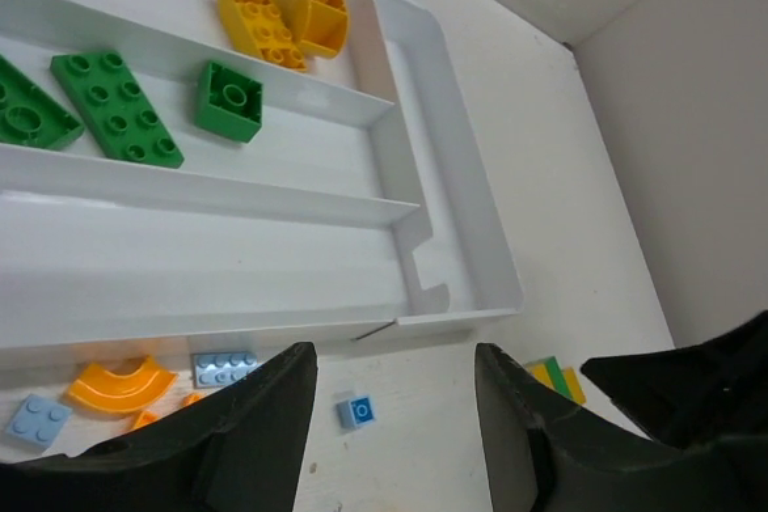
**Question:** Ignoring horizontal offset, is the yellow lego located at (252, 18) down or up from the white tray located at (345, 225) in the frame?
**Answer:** up

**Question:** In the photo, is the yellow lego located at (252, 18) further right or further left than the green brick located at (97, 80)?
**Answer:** right

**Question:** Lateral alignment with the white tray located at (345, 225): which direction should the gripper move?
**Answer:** left

